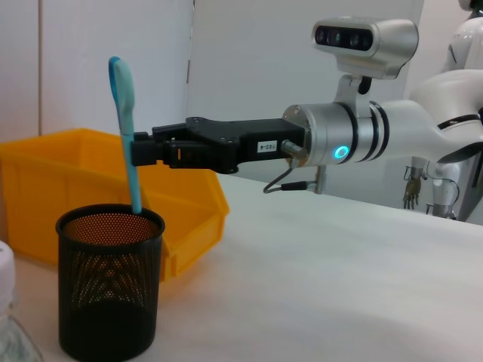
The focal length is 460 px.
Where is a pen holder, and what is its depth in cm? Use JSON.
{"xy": [109, 294], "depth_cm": 34.5}
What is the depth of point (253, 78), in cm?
83.7
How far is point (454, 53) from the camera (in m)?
1.760
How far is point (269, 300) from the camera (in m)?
0.472
